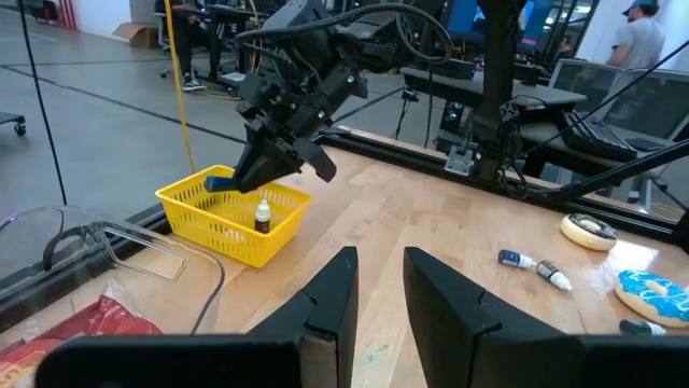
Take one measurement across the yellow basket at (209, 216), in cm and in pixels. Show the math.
Real size ≈ 15.9 cm
Edges: (167, 187), (293, 235)
Apparent size = √((293 - 167)² + (235 - 187)²) = 135 px
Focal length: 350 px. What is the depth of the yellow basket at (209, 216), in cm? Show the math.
Distance from the camera = focal length · real size / apparent size = 350 · 15.9 / 135 = 41.2 cm
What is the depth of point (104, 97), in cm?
338.7
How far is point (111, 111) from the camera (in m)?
3.058
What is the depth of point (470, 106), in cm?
104.8
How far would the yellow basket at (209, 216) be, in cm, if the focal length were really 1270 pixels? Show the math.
Distance from the camera = focal length · real size / apparent size = 1270 · 15.9 / 135 = 149.6 cm
